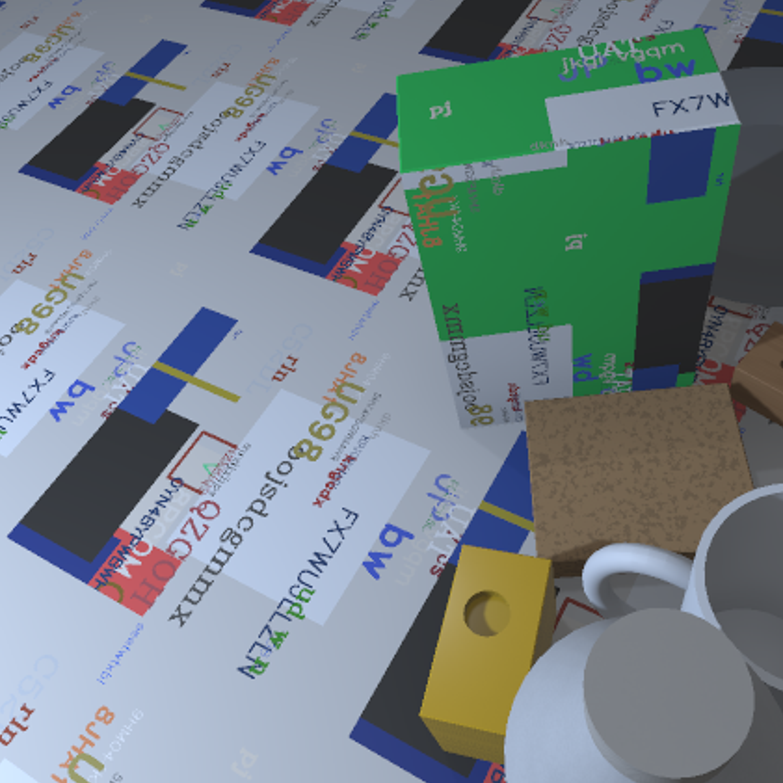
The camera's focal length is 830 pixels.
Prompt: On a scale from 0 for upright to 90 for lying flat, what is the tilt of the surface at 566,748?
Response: 28°.

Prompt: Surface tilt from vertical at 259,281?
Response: 90°.

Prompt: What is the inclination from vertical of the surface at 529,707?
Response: 28°.

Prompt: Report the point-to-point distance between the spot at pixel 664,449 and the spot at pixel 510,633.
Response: 12.5 centimetres.

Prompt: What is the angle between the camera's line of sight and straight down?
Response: 36°.

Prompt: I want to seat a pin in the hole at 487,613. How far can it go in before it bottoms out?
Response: 0.5 centimetres.

